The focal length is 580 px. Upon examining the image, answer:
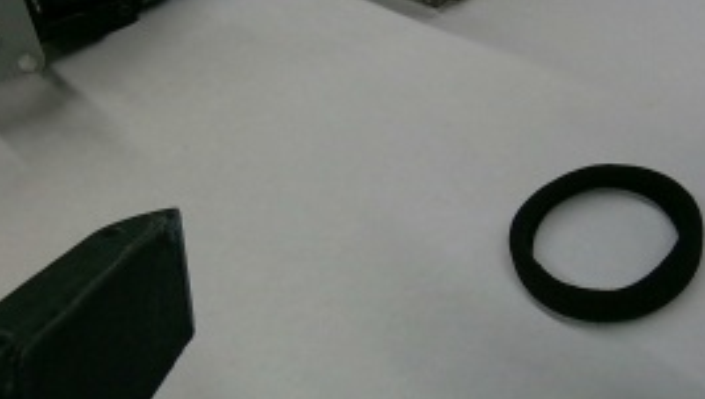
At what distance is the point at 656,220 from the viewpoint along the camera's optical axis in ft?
0.47

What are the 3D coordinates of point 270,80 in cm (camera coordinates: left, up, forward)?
(3.1, 4.6, 22.6)

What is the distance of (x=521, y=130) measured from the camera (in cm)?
17.5

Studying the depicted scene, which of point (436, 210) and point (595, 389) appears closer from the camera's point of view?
point (595, 389)

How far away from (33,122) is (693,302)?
25.2 centimetres

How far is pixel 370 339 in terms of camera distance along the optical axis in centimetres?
14.6

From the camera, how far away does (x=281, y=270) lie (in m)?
0.17

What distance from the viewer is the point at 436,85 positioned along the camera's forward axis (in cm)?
19.9

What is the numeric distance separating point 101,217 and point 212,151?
42mm

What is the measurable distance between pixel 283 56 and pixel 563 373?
0.16 metres

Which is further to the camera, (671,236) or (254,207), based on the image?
(254,207)

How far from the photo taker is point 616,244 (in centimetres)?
14.2

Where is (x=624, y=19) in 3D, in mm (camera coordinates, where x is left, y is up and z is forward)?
(-97, 64, 194)

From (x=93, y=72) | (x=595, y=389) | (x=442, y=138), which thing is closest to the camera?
(x=595, y=389)

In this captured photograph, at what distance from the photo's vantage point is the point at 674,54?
0.18 meters

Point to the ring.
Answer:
[605, 241]

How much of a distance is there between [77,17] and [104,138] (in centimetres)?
7.6

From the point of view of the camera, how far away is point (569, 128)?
17.1 centimetres
